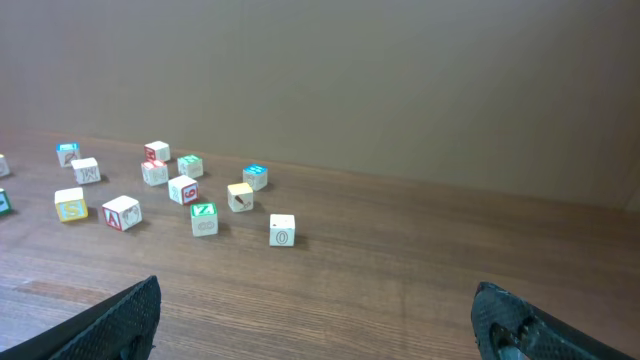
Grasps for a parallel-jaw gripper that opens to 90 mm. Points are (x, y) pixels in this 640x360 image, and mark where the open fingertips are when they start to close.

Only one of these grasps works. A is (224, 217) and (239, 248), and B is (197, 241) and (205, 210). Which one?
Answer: B

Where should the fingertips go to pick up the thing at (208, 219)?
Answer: [[183, 228], [224, 222]]

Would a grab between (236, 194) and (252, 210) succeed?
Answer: Yes

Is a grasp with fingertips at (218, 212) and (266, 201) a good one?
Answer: Yes

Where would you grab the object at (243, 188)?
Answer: [[222, 206], [256, 199]]

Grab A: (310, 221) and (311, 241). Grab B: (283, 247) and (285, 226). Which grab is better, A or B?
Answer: B

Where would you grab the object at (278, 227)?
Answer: [[261, 235], [301, 237]]

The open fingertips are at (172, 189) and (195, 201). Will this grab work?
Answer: Yes

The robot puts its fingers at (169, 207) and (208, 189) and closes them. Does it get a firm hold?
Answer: Yes

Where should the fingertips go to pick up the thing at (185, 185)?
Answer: [[163, 203], [201, 187]]

